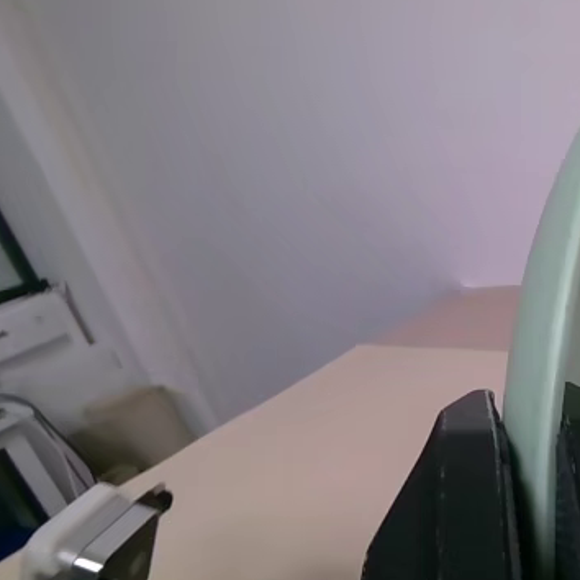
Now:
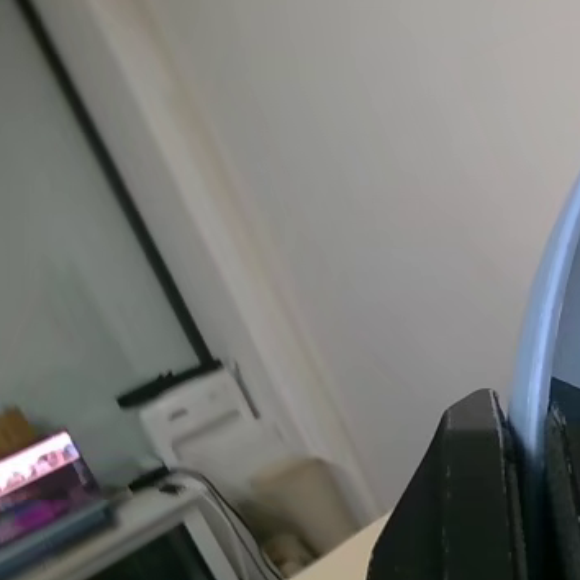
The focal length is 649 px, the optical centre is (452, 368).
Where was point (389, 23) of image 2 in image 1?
out of view
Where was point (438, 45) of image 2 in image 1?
out of view
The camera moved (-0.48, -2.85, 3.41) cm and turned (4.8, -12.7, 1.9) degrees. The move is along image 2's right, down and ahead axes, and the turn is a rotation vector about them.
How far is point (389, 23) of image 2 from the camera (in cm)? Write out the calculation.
Same point in image 1: out of view, so can't triangulate
Depth by eye ≈ 85.2 cm
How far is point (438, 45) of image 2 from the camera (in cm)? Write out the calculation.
Same point in image 1: out of view, so can't triangulate
Depth by eye ≈ 82.2 cm
